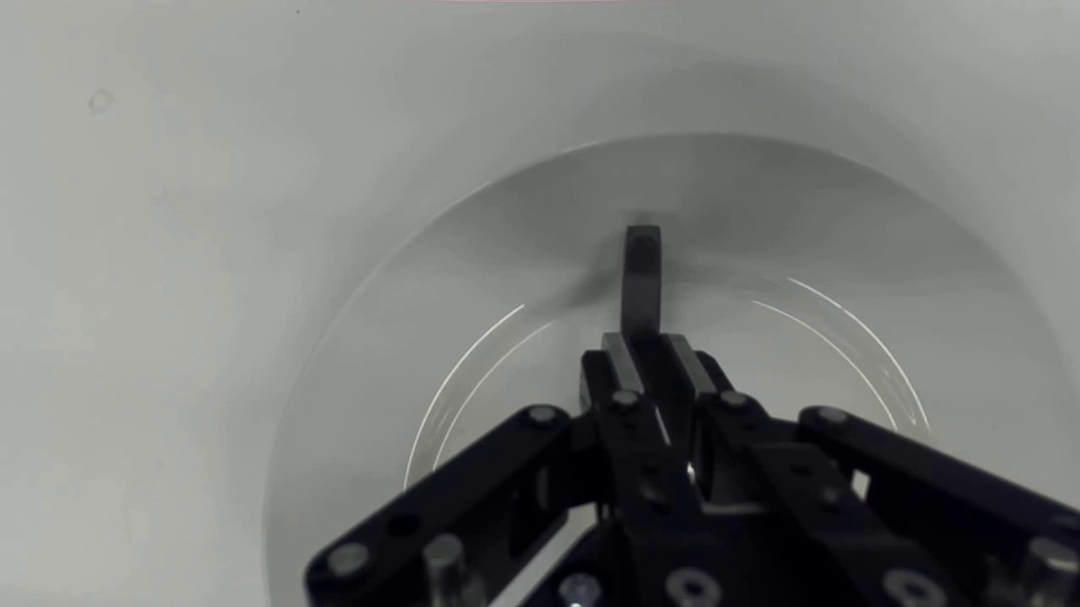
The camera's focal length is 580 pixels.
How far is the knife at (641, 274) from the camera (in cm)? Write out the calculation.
True size ≈ 3.3 cm
Edges: (639, 337), (643, 225)
Size in the image = √((643 − 639)² + (337 − 225)²) = 112 px
Depth = focal length × true size / size in the image = 580 × 3.3 / 112 = 17.1 cm
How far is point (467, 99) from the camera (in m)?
0.188
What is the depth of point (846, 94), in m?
0.191
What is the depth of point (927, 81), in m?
0.191
